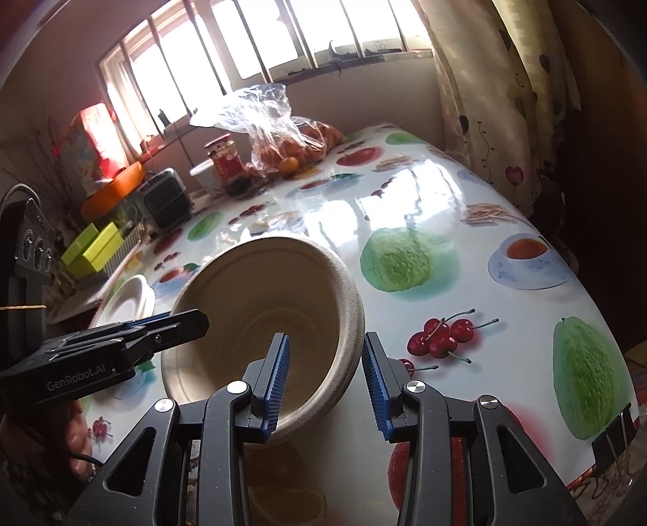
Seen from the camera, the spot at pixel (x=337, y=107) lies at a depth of fifty-nine centimetres.
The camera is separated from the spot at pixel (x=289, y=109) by fifty centimetres.
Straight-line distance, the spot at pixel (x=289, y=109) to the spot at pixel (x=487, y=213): fifty centimetres.
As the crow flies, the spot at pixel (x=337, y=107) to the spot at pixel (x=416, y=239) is fifty-seven centimetres.
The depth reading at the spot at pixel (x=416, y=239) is twenty-three centimetres.
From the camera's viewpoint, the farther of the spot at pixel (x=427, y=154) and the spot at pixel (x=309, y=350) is the spot at pixel (x=427, y=154).
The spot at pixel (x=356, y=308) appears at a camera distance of eleven centimetres.
